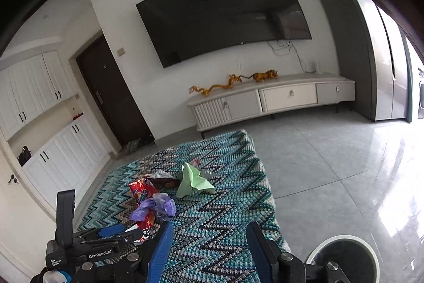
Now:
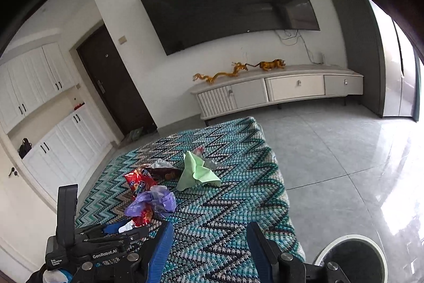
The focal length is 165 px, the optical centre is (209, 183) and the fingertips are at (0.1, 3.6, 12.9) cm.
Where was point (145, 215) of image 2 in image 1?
[148, 219]
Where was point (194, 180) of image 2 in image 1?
[191, 188]
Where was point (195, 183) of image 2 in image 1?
[192, 190]
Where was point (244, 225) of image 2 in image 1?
[235, 225]
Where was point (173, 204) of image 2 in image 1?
[173, 209]
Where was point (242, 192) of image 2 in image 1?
[234, 198]
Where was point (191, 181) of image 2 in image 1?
[189, 189]
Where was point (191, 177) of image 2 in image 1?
[189, 186]
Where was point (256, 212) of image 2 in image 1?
[246, 214]
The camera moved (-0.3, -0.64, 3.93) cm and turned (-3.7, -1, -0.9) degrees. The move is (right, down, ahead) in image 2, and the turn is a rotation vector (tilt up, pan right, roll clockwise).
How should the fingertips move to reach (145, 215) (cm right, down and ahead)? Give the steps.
Same point in image 1: (148, 219)
Lens distortion: small
Corrected for the turn = (148, 219) rotated by (3.7, 1, 0.9) degrees = (151, 207)
Disparity in y = 207 - 215 = -8 px, too small to triangulate
Depth by eye ≈ 27.6 cm
Right of the camera ≈ -11.5 cm
Down from the camera ≈ 5.6 cm
From the fingertips = (right, down, depth) - fingertips = (-11.5, 5.6, 27.6) - (0.1, 3.6, 12.9) = (-11.6, 2.0, 14.7) cm
Between the fingers? no
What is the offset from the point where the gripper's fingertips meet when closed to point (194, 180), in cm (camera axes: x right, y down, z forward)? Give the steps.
Same point in image 1: (191, 188)
Lens distortion: small
Corrected for the turn = (191, 188) rotated by (3.7, 1, 0.9) degrees = (194, 177)
Disparity in y = 177 - 180 = -3 px, too small to triangulate
Depth by eye ≈ 28.0 cm
Right of the camera = (x - centre x) · depth / focal length = (194 - 209) · 28.0 / 165 = -2.5 cm
Down from the camera = (y - centre y) · depth / focal length = (180 - 183) · 28.0 / 165 = -0.5 cm
From the fingertips = (right, down, depth) - fingertips = (-2.5, -0.5, 28.0) - (0.1, 3.6, 12.9) = (-2.6, -4.1, 15.1) cm
Between the fingers? no
